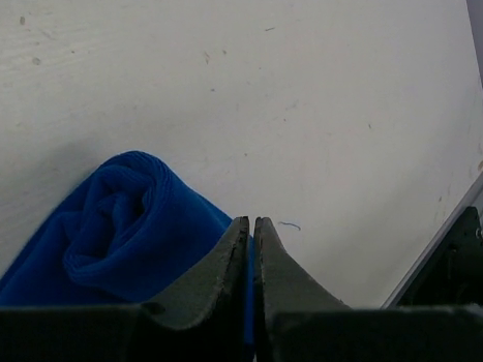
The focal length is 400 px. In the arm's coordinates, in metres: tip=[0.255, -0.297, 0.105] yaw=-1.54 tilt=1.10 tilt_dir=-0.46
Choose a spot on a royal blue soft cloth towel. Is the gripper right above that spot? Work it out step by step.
Royal blue soft cloth towel: at (131, 229)
Where the gripper would land: (138, 208)
Gap right in the picture ≈ -0.025 m
Gap up in the picture ≈ -0.004 m
Picture right, in the arm's axes = (cos(yaw), sin(yaw)) = (cos(-1.54), sin(-1.54)) = (0.031, -1.000)
Picture up, in the arm's axes = (-sin(yaw), cos(yaw)) = (1.000, 0.031)
Move = gap right · picture right + gap up · picture up = -0.025 · (0.031, -1.000) + (-0.004) · (1.000, 0.031) = (-0.005, 0.025) m
New position = tip + move = (0.255, -0.297) + (-0.005, 0.025) = (0.250, -0.272) m
Length of the move = √((-0.005)² + 0.025²) = 0.025 m
Lined up (within 0.02 m)? 0.025 ≥ 0.02, so no
